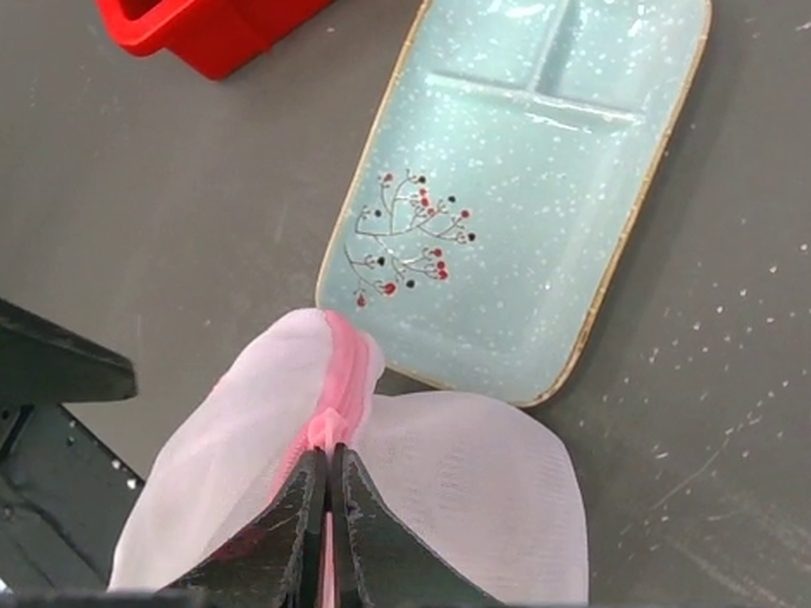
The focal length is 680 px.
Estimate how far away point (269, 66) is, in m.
0.40
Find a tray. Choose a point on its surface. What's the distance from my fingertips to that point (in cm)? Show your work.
Where the fingertips would meet: pixel (330, 462), depth ≈ 14.9 cm
Tray: pixel (544, 71), depth ≈ 32.9 cm
Ahead = object depth - fingertip depth = 32.9 - 14.9 = 18.0 cm
Right of the fingertips ≈ 10.0 cm
Down from the fingertips ≈ -16.7 cm
Distance = sqrt(ahead^2 + right^2 + down^2) = sqrt(18.0^2 + 10.0^2 + (-16.7)^2) = 26.5 cm
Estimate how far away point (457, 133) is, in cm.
34.4
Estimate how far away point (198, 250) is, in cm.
41.1
